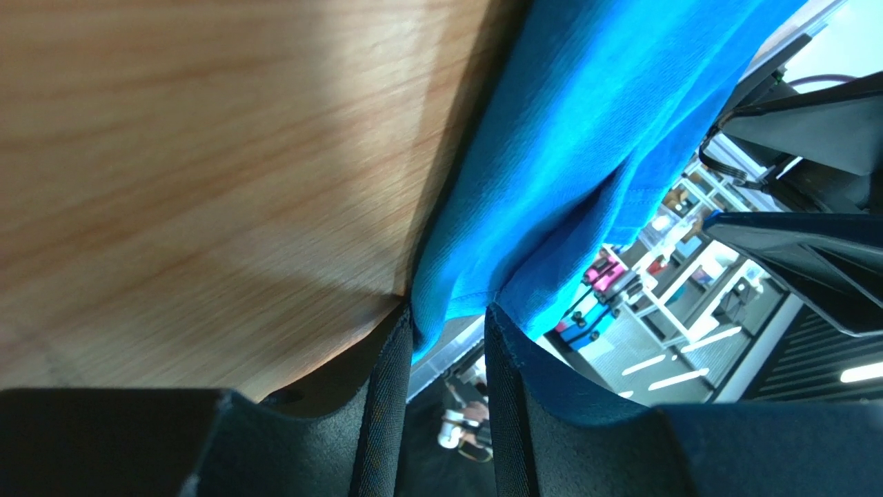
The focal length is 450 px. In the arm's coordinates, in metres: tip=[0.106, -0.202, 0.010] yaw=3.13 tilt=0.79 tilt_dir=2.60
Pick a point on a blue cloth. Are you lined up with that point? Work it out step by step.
Blue cloth: pixel (626, 66)
Where the gripper would land, going straight down: (445, 310)
Offset right in the picture ≈ 0.040 m
Offset up in the picture ≈ 0.085 m
Picture right, in the arm's axes = (cos(yaw), sin(yaw)) = (cos(3.13), sin(3.13)) = (-1.000, 0.012)
Picture up, in the arm's axes = (-sin(yaw), cos(yaw)) = (-0.012, -1.000)
Move = offset right · picture right + offset up · picture up = 0.040 · (-1.000, 0.012) + 0.085 · (-0.012, -1.000) = (-0.041, -0.085) m
Goal = tip + move = (0.106, -0.202) + (-0.041, -0.085) = (0.065, -0.287) m
Distance to move = √((-0.041)² + (-0.085)²) = 0.094 m
Lined up (within 0.02 m)? 0.094 ≥ 0.02, so no
